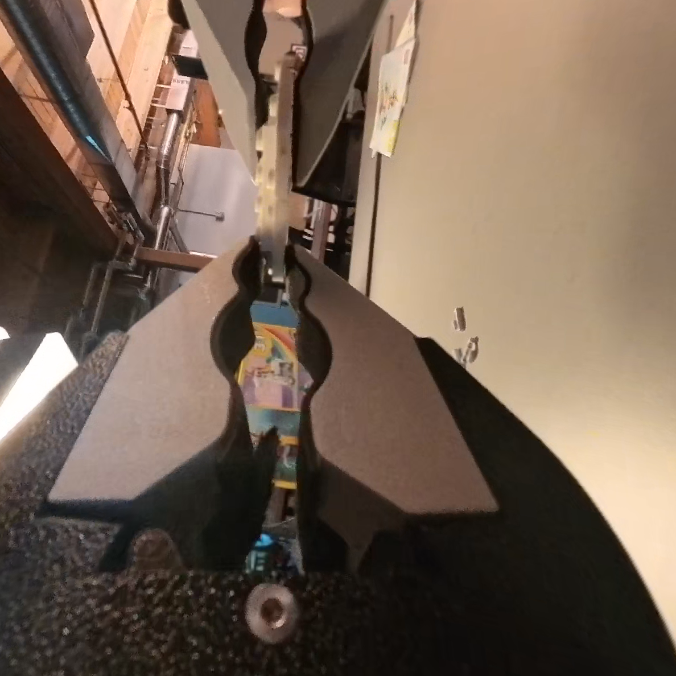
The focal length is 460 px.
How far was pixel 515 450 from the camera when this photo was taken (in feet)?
0.262

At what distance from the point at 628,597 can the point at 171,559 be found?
55 mm

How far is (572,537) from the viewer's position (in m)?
0.069

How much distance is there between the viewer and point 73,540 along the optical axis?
0.058 metres

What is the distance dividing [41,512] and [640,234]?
17.5cm

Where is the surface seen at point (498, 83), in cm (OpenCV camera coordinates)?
(9.2, -15.1, 27.6)

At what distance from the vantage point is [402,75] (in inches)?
21.15

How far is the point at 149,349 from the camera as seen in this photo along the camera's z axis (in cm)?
8.7

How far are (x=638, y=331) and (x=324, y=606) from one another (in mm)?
139

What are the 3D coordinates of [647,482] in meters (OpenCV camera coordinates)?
(0.083, 0.039, 0.147)

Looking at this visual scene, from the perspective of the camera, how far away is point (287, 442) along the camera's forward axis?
0.550 m

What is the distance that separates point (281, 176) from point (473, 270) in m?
0.187

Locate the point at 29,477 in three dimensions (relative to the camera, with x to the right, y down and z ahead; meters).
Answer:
(-0.046, 0.020, 0.063)

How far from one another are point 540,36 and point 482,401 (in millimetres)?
229

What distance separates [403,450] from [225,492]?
0.095 ft

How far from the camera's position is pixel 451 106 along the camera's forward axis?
354mm

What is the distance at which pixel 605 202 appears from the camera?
17.5cm

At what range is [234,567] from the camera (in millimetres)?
89
